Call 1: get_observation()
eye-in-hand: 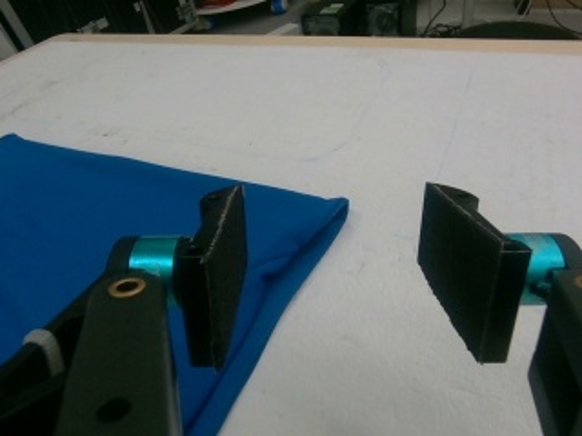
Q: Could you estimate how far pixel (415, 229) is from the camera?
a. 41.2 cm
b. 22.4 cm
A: b
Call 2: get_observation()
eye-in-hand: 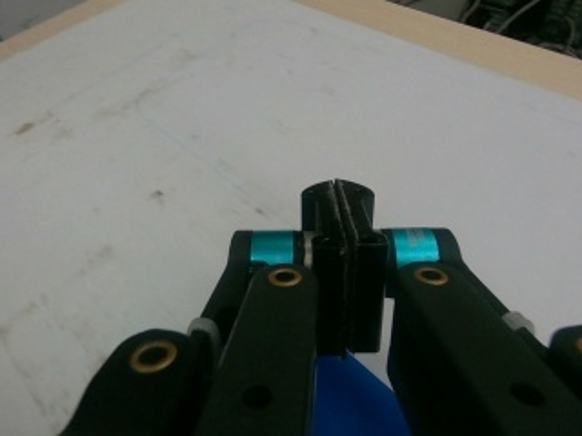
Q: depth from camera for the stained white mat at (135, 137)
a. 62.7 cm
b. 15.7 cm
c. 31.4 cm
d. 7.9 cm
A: c
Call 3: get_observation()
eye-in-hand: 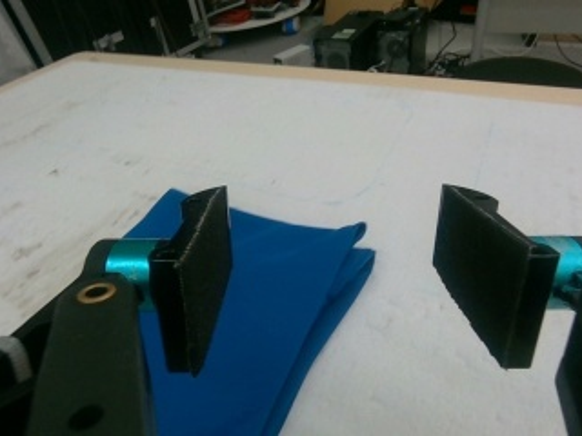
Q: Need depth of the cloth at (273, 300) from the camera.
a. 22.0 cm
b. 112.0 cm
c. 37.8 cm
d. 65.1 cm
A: a
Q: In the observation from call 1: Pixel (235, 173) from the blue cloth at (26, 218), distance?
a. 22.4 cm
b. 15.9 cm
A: b
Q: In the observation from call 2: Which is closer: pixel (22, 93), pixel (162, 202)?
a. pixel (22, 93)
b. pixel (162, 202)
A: b
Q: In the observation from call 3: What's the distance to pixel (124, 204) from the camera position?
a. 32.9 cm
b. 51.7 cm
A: a
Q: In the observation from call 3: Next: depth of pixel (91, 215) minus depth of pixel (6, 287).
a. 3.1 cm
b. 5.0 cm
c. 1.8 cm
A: b
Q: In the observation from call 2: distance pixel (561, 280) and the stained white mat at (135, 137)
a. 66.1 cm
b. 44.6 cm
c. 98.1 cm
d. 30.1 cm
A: d
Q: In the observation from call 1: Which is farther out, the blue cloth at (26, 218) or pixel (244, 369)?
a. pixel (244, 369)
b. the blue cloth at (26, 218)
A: b
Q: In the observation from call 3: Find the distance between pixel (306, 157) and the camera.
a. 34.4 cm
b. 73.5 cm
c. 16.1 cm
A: a
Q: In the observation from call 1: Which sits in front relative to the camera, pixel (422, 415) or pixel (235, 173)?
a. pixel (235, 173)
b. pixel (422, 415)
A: b
